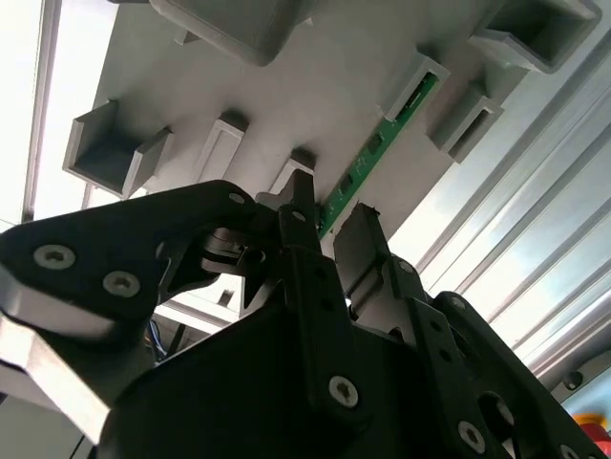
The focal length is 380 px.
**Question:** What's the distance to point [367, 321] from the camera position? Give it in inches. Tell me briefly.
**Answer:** The camera is separated from point [367, 321] by 4.8 inches.

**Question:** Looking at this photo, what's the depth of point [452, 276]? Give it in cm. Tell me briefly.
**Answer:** Relative to the camera, point [452, 276] sits at a depth of 28.7 centimetres.

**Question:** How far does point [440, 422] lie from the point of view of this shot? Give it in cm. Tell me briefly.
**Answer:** The z-distance from the camera to point [440, 422] is 6.8 centimetres.

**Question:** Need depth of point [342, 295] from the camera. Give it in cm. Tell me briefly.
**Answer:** Point [342, 295] has a depth from the camera of 8.9 centimetres.

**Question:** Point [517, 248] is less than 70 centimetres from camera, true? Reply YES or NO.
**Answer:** YES

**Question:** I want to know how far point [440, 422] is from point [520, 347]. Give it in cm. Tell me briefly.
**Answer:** The 3D distance between point [440, 422] and point [520, 347] comes to 31.0 centimetres.

